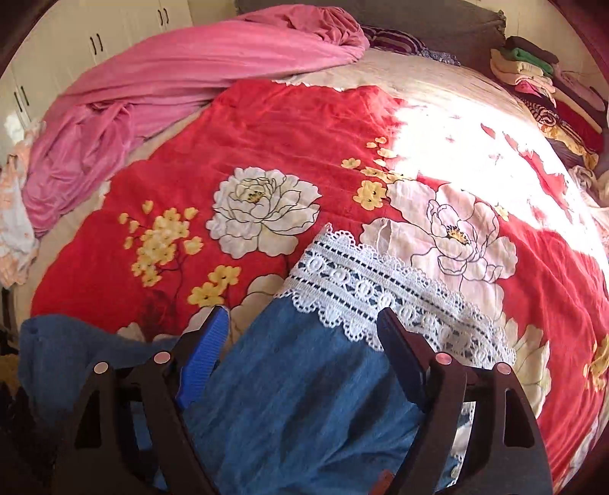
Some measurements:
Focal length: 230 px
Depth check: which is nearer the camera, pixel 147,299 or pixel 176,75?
Pixel 147,299
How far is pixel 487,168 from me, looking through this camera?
24.0 cm
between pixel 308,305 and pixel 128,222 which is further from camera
Pixel 128,222
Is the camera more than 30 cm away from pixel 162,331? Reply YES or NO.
NO
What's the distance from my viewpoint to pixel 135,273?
19.7 cm
